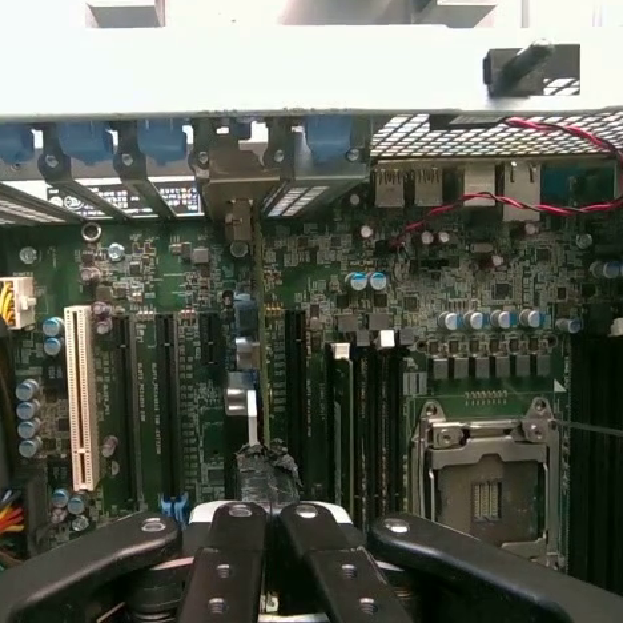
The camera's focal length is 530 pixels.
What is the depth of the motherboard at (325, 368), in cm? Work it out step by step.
True size ≈ 27.4 cm
Endpoints: (16, 370), (571, 367)
Size in the image = √((571 - 16)² + (370 - 367)²) = 555 px
Depth = focal length × true size / size in the image = 530 × 27.4 / 555 = 26.2 cm
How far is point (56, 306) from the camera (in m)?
0.250
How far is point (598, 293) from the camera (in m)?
0.259
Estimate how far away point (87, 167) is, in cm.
14.2
